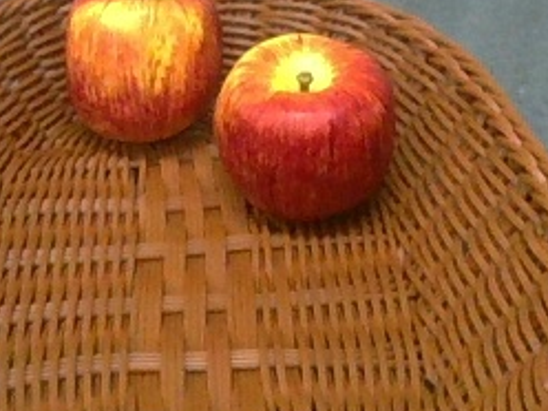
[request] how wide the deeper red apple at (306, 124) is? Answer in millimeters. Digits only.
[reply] 69
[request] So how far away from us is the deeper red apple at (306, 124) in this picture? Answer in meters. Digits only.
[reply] 0.31
